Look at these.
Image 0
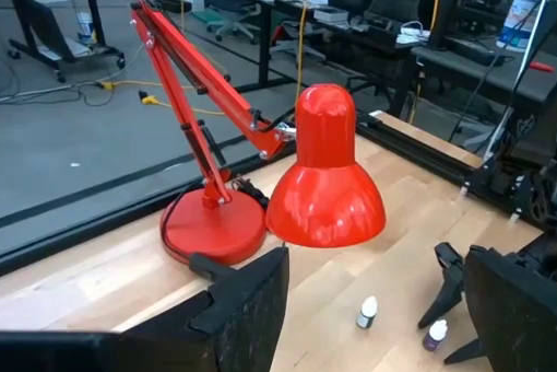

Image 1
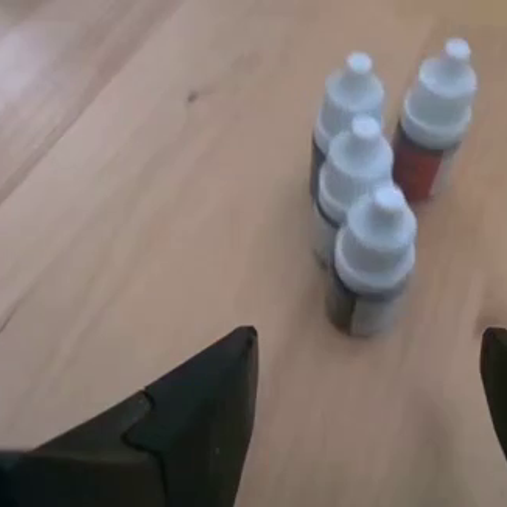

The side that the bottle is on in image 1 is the right.
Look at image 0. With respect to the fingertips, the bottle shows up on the right side of the frame.
